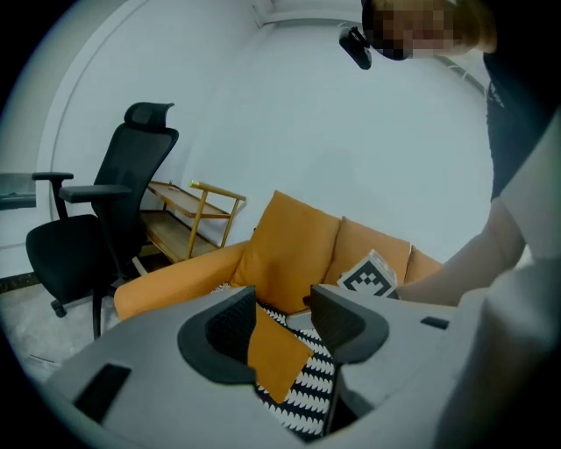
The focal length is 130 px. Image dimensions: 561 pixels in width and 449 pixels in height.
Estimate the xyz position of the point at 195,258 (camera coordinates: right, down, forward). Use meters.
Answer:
(-0.315, 0.130, 0.417)

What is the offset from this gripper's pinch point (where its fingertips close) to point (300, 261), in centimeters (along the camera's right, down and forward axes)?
(6.3, 10.7, 41.2)

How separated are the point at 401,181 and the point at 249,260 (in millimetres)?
842

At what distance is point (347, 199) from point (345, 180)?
9.8 centimetres

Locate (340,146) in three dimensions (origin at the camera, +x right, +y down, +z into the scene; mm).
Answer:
(302, -399, 606)

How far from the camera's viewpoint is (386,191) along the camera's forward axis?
56.0 centimetres

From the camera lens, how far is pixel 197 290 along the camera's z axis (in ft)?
1.160

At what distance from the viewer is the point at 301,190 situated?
67.4 centimetres

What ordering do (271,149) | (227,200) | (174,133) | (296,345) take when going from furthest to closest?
(227,200) > (271,149) > (174,133) > (296,345)

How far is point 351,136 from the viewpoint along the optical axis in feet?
1.923

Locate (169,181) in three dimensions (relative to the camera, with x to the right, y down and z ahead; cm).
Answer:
(-86.5, -31.5, 80.9)

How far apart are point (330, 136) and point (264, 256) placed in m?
0.694

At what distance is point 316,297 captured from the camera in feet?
0.318

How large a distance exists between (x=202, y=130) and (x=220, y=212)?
0.749 metres

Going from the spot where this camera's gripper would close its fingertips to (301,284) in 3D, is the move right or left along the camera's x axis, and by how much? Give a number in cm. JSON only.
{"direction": "right", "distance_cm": 6.9}

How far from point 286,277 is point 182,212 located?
1.589ft

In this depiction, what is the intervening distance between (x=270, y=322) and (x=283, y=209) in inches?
17.96

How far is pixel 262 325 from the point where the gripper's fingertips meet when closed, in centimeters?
33.8

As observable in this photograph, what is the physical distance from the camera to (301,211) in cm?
59.8

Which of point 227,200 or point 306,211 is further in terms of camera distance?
point 227,200

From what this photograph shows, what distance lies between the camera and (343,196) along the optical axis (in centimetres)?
62.1

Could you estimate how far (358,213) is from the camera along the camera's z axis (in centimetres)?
60.4

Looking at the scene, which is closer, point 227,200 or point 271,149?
point 271,149

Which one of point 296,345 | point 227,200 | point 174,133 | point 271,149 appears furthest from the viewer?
point 227,200

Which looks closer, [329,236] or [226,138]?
[329,236]

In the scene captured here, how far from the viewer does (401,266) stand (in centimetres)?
46.1

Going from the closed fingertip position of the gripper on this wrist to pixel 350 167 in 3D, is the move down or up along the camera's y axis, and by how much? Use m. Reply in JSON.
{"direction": "up", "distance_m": 0.333}
